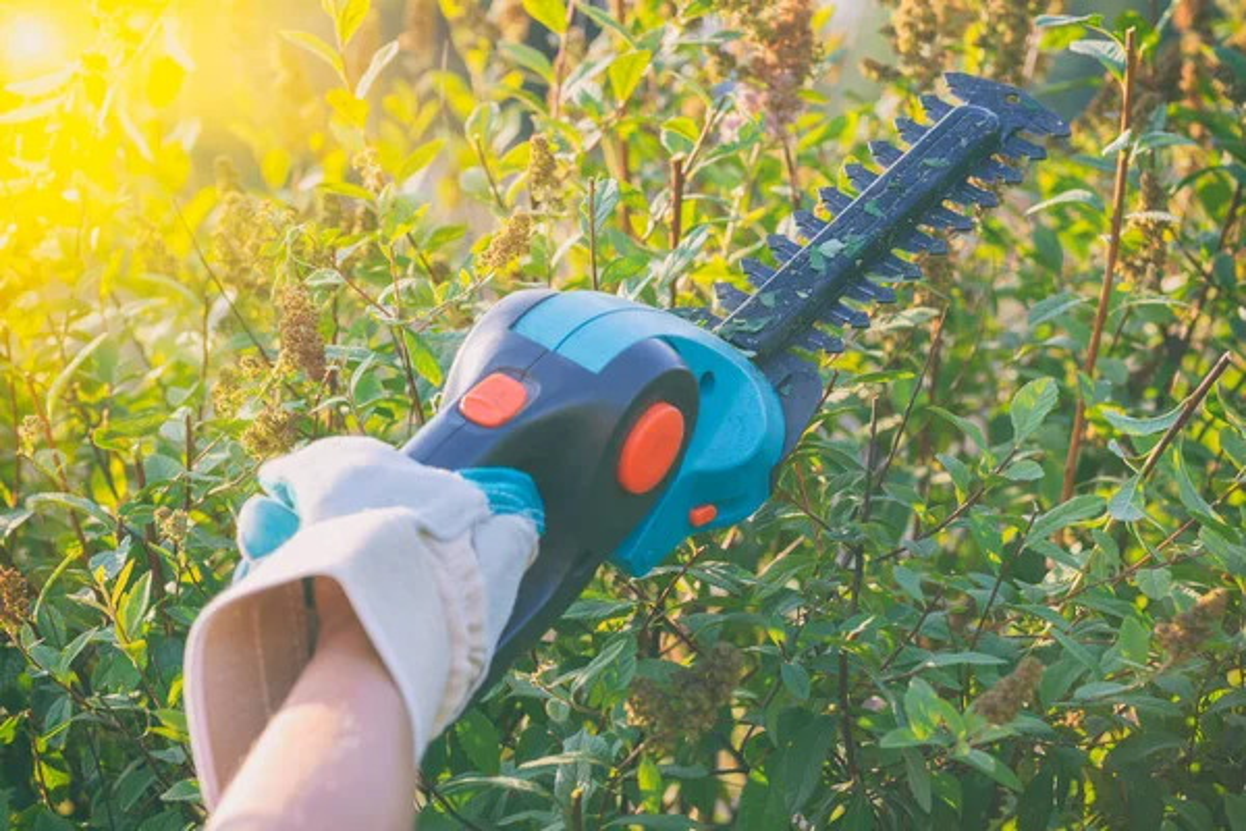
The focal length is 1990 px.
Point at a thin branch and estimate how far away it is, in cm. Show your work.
Location: (1105, 271)
Opposite edges: (1068, 499), (1130, 30)
Apparent size = √((1130 - 1068)² + (499 - 30)²) = 473 px
Actual size ≈ 26.6 cm
Depth = focal length · actual size / apparent size = 1990 · 26.6 / 473 = 111.9 cm
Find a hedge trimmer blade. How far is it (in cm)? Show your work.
Location: (879, 231)
Opposite edges: (754, 356), (1020, 90)
Apparent size = √((1020 - 754)² + (356 - 90)²) = 376 px
Actual size ≈ 18.5 cm
Depth = focal length · actual size / apparent size = 1990 · 18.5 / 376 = 97.9 cm
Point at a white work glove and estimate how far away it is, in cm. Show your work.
Location: (385, 572)
Opposite edges: (185, 697), (530, 480)
Apparent size = √((530 - 185)² + (697 - 480)²) = 408 px
Actual size ≈ 15.1 cm
Depth = focal length · actual size / apparent size = 1990 · 15.1 / 408 = 73.6 cm
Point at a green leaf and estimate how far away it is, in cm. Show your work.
Location: (495, 784)
Opposite edges: (443, 784), (551, 794)
Apparent size = √((551 - 443)² + (794 - 784)²) = 108 px
Actual size ≈ 5.0 cm
Depth = focal length · actual size / apparent size = 1990 · 5.0 / 108 = 92.1 cm
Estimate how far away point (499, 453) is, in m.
0.827
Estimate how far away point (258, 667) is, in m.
0.734
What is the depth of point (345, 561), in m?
0.702
